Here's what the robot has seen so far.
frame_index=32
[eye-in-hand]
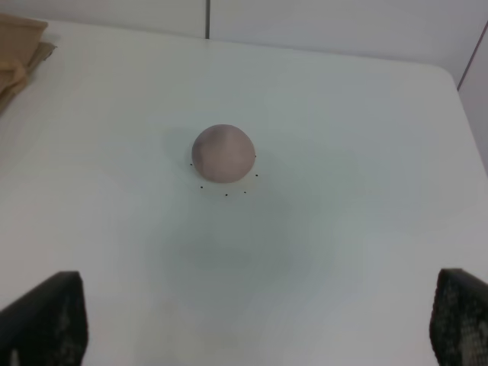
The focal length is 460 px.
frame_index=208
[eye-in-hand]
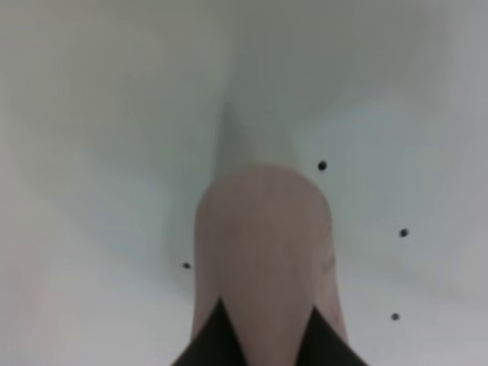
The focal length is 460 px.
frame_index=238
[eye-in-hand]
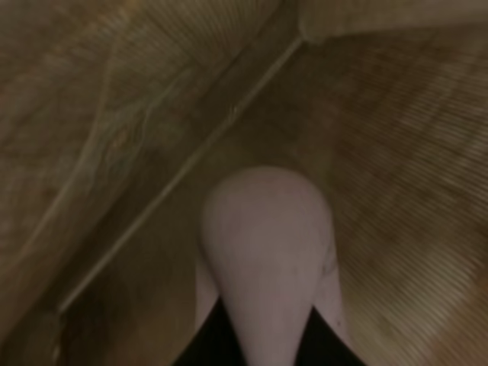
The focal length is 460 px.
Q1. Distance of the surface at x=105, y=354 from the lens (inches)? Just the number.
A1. 13.0

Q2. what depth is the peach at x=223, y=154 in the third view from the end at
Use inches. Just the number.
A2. 19.2

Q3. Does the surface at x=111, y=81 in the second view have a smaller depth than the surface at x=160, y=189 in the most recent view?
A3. Yes

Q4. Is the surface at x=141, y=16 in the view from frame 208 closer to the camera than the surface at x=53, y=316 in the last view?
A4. Yes

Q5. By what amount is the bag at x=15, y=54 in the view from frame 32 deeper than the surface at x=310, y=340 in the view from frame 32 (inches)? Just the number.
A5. 8.1

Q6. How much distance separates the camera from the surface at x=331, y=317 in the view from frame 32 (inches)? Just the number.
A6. 16.4

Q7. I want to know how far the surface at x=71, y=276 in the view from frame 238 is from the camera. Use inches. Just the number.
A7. 14.1

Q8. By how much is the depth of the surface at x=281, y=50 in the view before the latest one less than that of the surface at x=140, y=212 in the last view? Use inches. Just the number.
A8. 7.8

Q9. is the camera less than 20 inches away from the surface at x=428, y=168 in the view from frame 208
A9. Yes

